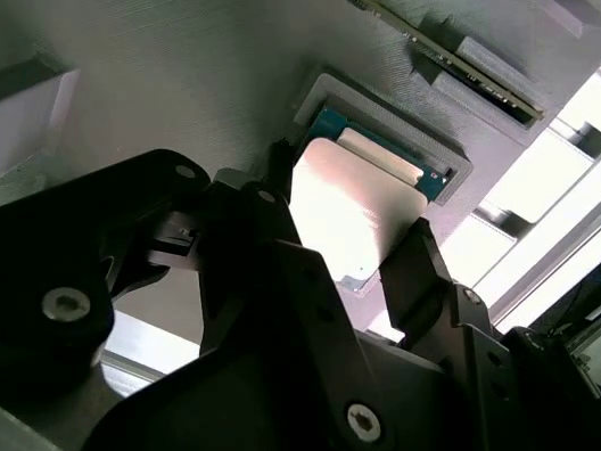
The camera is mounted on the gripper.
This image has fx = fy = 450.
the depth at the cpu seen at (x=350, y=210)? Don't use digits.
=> six inches
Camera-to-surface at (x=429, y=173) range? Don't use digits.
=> six inches
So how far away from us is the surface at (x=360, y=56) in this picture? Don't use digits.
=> five inches
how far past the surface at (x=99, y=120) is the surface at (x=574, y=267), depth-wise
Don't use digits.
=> one inch
